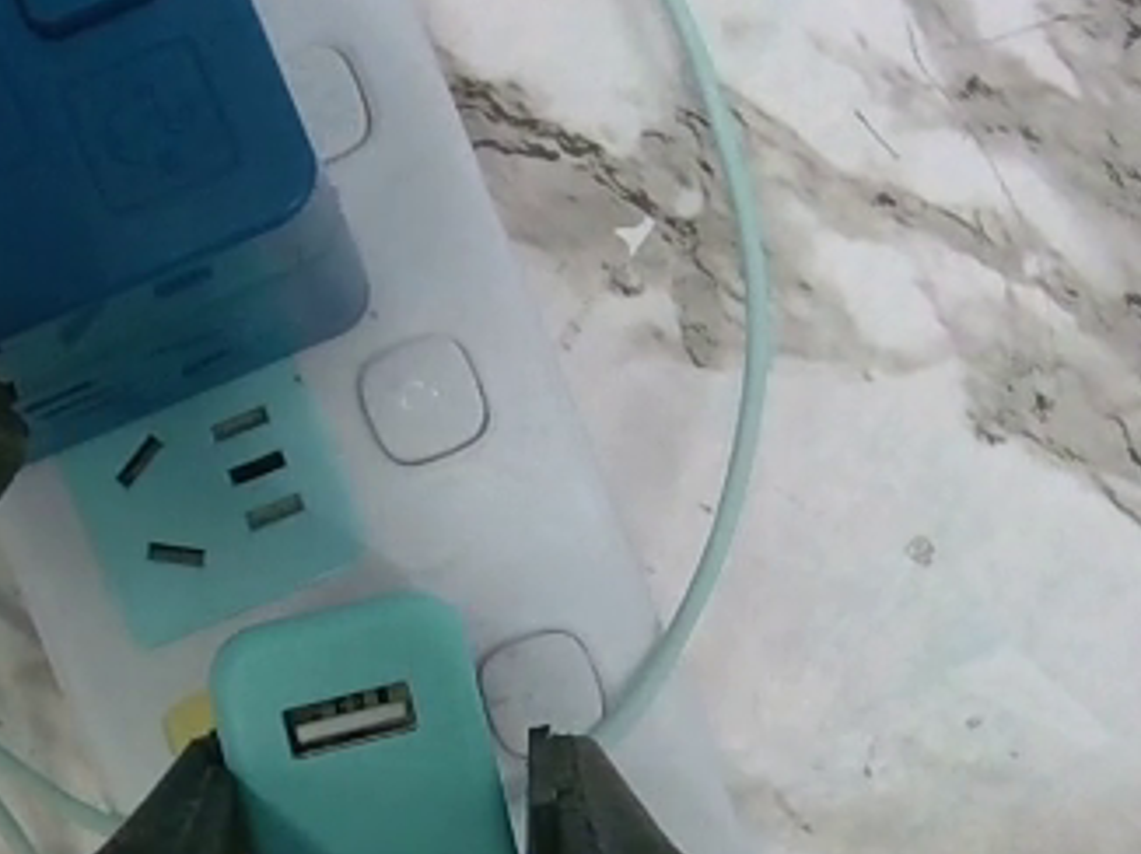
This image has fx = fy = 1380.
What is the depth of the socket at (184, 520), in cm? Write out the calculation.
Physical size ≈ 3.8 cm
Edge pixels: (100, 556), (333, 458)
Size in pixels = √((333 - 100)² + (556 - 458)²) = 253 px
Depth = focal length × physical size / size in pixels = 1380 × 3.8 / 253 = 20.7 cm
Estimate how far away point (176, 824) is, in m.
0.115
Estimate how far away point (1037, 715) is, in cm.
21.3
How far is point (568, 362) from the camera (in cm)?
21.2
